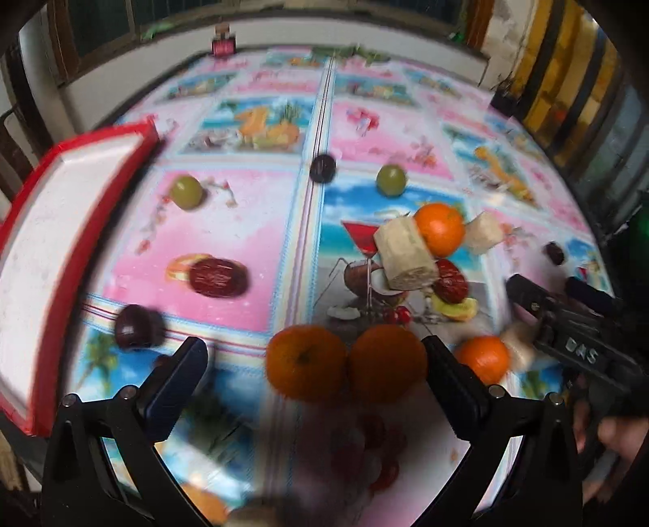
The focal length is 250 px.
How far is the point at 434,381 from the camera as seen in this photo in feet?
0.284

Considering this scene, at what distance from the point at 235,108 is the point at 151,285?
9.27 inches

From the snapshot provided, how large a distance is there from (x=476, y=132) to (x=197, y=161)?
37.6cm

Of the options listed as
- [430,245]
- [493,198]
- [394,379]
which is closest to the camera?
[394,379]

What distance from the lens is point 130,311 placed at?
10.6 cm

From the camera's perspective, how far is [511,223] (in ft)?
0.607

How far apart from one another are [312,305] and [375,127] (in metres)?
0.212

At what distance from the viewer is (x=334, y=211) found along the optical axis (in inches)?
6.78

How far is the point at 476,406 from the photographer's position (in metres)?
0.057

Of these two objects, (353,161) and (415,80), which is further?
(415,80)

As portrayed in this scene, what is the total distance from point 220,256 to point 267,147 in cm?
11.8

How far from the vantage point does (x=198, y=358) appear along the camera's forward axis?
0.317 feet

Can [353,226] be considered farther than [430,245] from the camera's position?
Yes

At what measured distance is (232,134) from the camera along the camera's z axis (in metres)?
0.220

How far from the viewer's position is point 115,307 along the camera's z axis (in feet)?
0.411

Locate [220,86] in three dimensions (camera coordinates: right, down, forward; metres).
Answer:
(-0.144, -0.284, 0.300)

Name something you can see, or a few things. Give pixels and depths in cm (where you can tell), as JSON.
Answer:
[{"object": "red tray", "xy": [49, 227]}, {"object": "dark plum", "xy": [136, 326], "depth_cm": 10.3}, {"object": "red date", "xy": [219, 278], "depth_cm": 12.3}]

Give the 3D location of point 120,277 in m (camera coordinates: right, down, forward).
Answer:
(-0.133, 0.008, 0.136)
